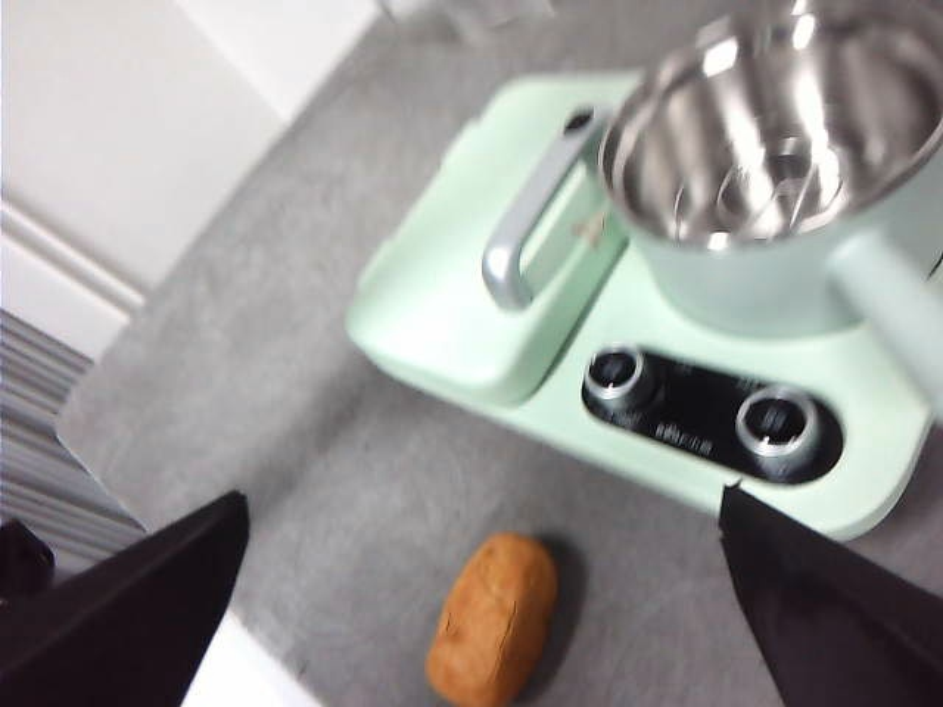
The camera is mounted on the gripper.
Compared with the jaws, the steamer is further to the right in the image.
The side of the image the potato must move toward to reach the steamer is the right.
The steamer is the target; the vertical direction the potato needs to travel in the image is up.
